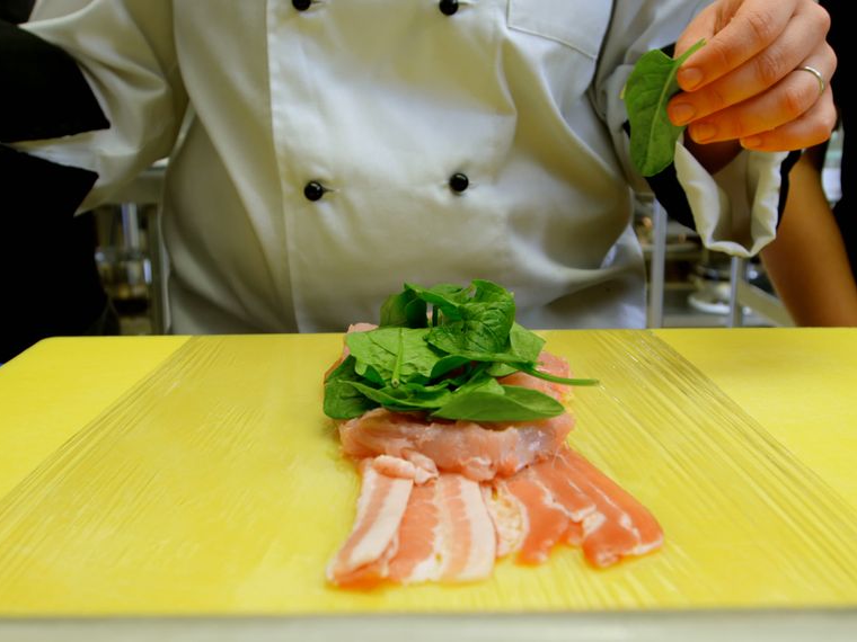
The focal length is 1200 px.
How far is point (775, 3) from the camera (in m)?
0.76
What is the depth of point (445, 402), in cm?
69.7
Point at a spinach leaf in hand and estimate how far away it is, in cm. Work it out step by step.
Pixel: (653, 109)
Edges: (645, 175), (659, 50)
Size in pixels = √((659 - 645)² + (175 - 50)²) = 126 px
Actual size ≈ 8.6 cm
Depth = focal length × actual size / size in pixels = 1200 × 8.6 / 126 = 81.9 cm
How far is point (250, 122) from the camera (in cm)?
93.1
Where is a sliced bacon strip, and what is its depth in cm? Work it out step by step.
Pixel: (371, 526)
Edges: (349, 583), (391, 476)
Size in pixels = √((391 - 349)² + (583 - 476)²) = 115 px
Actual size ≈ 5.9 cm
Depth = focal length × actual size / size in pixels = 1200 × 5.9 / 115 = 61.6 cm
